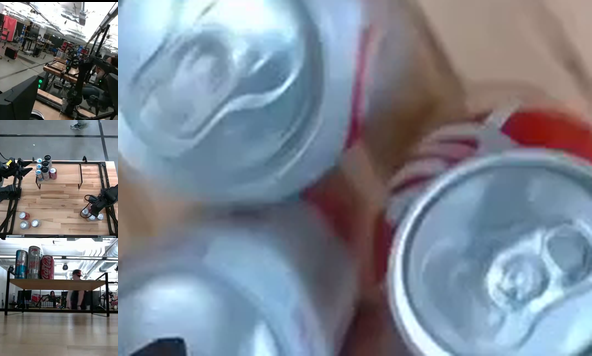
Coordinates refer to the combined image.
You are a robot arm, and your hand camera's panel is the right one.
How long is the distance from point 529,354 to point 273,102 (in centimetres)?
8.1

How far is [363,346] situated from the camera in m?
0.218

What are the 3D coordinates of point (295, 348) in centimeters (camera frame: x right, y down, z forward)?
(-1.4, 4.1, 17.1)

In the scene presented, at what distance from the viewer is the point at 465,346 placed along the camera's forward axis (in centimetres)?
15.8

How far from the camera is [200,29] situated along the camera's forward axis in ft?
0.544

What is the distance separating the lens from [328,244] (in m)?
0.221

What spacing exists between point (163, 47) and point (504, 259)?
92mm

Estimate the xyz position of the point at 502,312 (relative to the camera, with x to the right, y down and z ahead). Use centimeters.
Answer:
(3.3, 3.0, 15.6)

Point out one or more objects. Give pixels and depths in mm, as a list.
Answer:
- red-and-white can (524, 268): 154 mm

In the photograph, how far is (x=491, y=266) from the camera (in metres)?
0.155

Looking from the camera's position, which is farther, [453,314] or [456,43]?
[456,43]

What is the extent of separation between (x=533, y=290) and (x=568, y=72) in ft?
0.413

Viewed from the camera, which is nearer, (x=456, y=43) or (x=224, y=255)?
(x=224, y=255)

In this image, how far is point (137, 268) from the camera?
17.5 centimetres

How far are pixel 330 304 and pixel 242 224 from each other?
3.3cm

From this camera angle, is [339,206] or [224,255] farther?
[339,206]

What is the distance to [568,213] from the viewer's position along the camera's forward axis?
5.97 inches

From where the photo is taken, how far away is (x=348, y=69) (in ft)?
0.552
